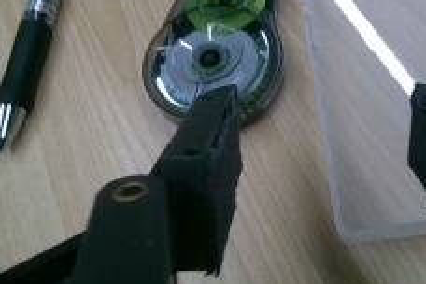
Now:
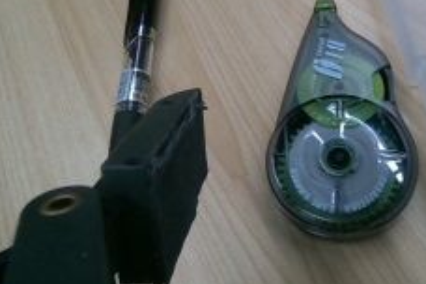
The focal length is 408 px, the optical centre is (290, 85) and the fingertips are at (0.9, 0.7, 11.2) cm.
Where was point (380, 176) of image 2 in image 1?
[245, 74]
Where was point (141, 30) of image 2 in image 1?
out of view
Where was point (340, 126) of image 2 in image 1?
[215, 31]
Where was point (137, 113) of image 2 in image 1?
[43, 23]
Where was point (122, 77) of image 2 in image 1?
out of view
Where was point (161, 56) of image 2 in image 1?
out of view
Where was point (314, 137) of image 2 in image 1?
[192, 40]
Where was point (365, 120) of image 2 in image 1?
[242, 27]
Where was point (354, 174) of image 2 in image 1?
[221, 72]
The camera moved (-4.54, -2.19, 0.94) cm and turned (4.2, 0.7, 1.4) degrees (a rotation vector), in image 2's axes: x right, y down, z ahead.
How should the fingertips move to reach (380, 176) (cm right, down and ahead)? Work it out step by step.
Same point in image 1: (245, 74)
Lens distortion: small
With the camera's turn undone = (245, 74) rotated by (-4.2, -0.7, -1.4) degrees = (240, 105)
Parallax in x = 240 - 380 = -140 px
Pixels from centre = 240 - 290 = -50 px
Depth = (focal length · move right - pixels from centre · move ahead) / parallax = (408 · (-4.54) - (-50) · 0.94) / (-140) = (-1852.32 - (-47)) / (-140) = -1805.32 / (-140) = 12.9 cm
Right of the camera = (x - centre x) · depth / focal length = (380 - 290) · 12.9 / 408 = 2.8 cm
Down from the camera = (y - centre y) · depth / focal length = (176 - 85) · 12.9 / 408 = 2.9 cm
From the fingertips = (right, down, depth) - fingertips = (2.8, 2.9, 12.9) - (0.9, 0.7, 11.2) = (1.9, 2.2, 1.7) cm
If I closed now, would that point be between the fingertips? no
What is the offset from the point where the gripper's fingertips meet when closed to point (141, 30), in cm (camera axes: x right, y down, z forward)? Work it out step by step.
Same point in image 1: out of view, so can't triangulate
Depth ≈ 17.7 cm
Right of the camera = (x - centre x) · depth / focal length = (141 - 290) · 17.7 / 408 = -6.5 cm
Down from the camera = (y - centre y) · depth / focal length = (30 - 85) · 17.7 / 408 = -2.4 cm
From the fingertips = (right, down, depth) - fingertips = (-6.5, -2.4, 17.7) - (0.9, 0.7, 11.2) = (-7.4, -3.1, 6.5) cm
If I closed now, would that point be between the fingertips? no
